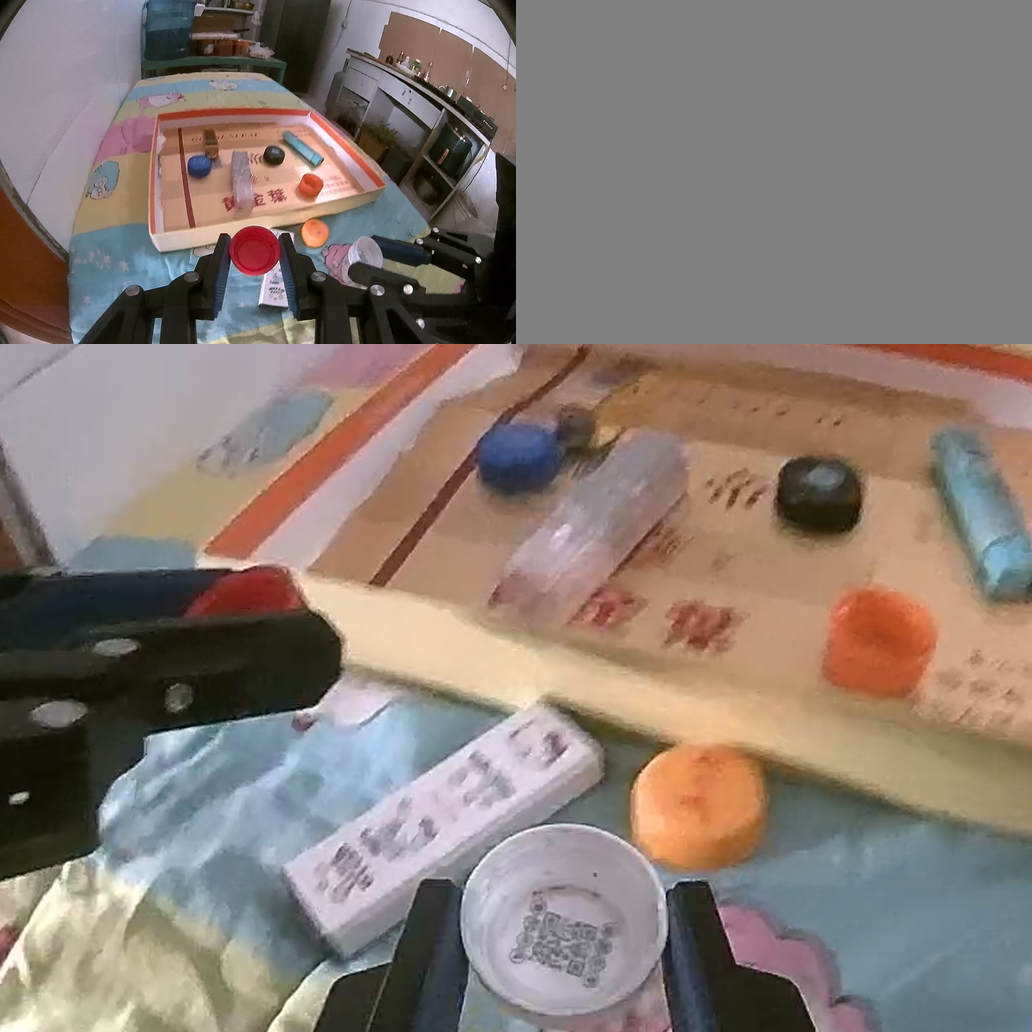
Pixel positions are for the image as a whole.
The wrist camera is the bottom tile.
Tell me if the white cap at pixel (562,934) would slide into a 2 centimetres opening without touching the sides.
no
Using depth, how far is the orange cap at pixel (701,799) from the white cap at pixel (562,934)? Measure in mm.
Straight line: 68 millimetres.
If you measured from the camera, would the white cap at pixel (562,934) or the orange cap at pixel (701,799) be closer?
The white cap, I think.
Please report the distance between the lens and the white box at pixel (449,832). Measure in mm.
Close to 182 millimetres.
